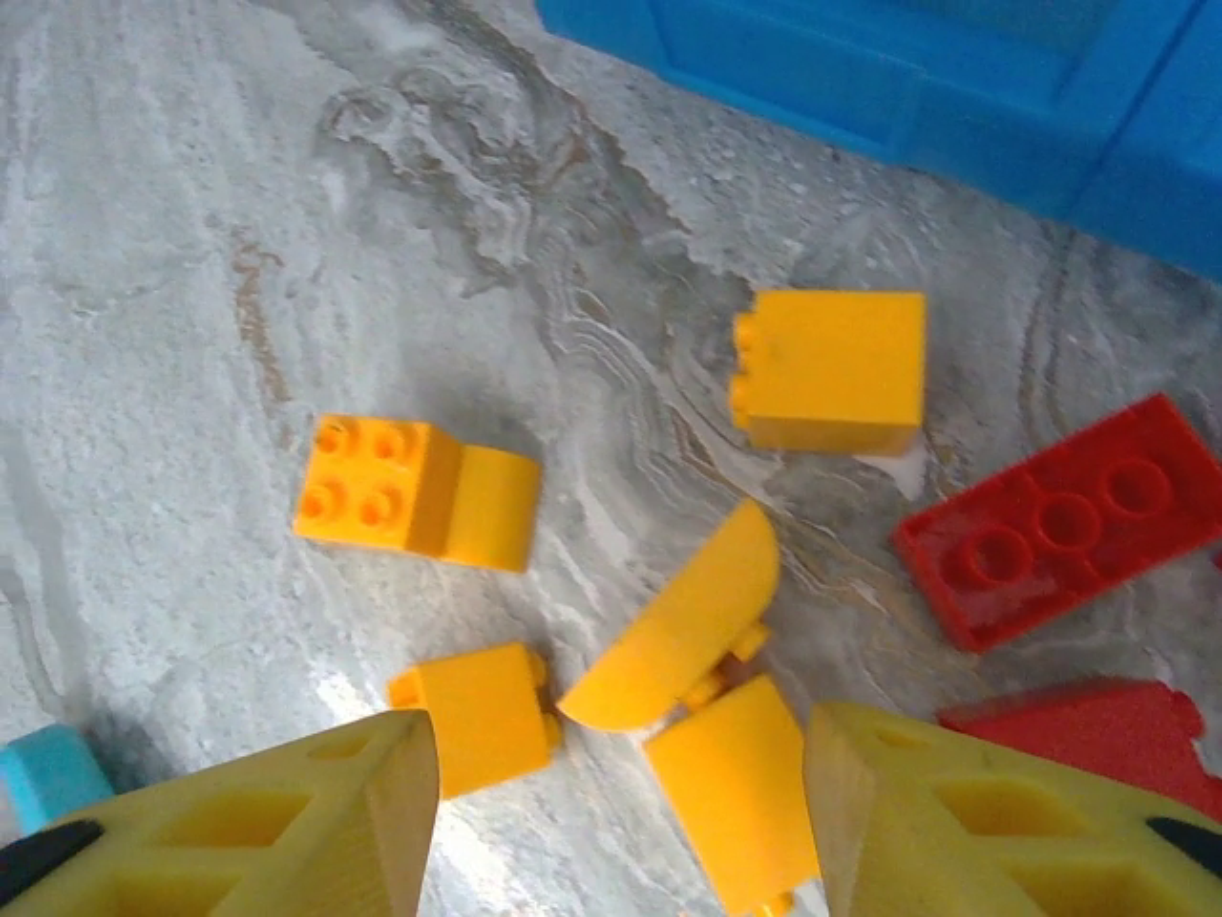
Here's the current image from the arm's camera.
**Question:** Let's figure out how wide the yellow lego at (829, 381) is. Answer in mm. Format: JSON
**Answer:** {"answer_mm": 40}

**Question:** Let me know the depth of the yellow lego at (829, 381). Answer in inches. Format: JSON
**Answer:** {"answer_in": 6.5}

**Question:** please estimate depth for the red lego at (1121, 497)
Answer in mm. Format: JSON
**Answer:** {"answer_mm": 162}

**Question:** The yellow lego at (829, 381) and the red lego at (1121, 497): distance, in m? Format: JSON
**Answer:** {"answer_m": 0.069}

